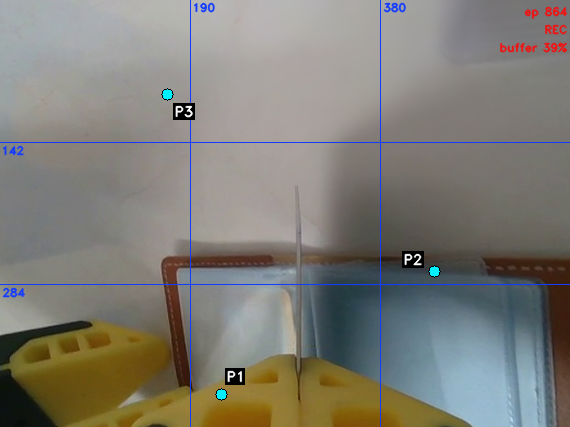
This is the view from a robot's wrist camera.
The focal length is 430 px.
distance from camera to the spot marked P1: 7.3 cm
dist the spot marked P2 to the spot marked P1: 7.4 cm
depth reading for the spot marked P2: 12.1 cm
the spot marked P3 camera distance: 18.7 cm
